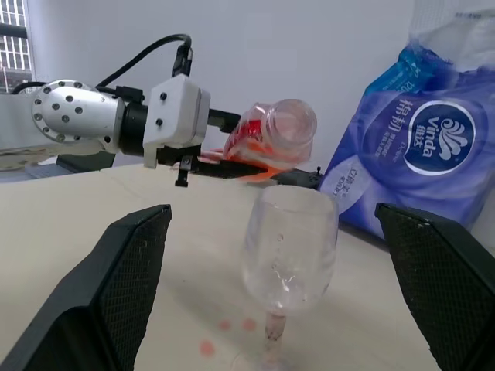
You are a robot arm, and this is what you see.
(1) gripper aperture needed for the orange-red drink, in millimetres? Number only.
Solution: 63
